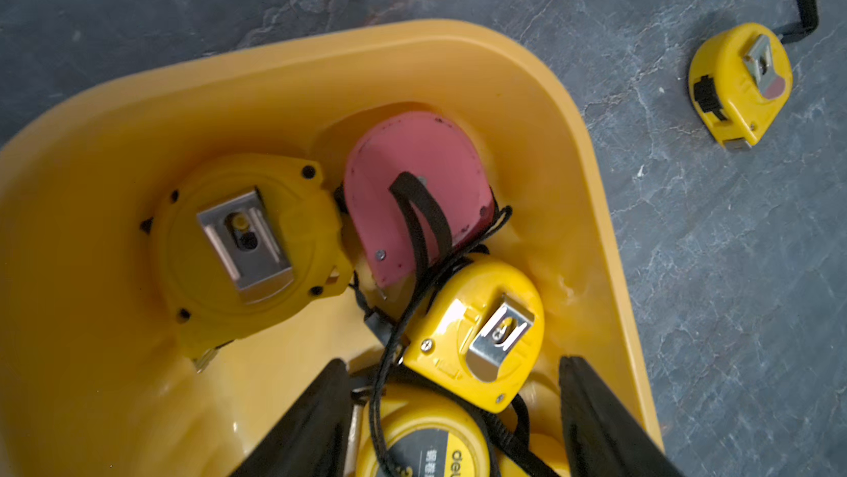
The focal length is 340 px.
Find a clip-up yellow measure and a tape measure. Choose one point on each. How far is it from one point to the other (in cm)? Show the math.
Clip-up yellow measure: at (740, 79), depth ≈ 19.1 cm
Tape measure: at (247, 252), depth ≈ 11.4 cm
Gap in the image plane ≈ 24.2 cm
Depth gap = 19.1 - 11.4 = 7.7 cm
Straight-line distance = sqrt(gap in the image plane^2 + depth gap^2) = sqrt(24.2^2 + 7.7^2) = 25.4 cm
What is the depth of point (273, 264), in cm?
11.6
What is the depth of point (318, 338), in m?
0.147
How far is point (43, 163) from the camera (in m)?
0.073
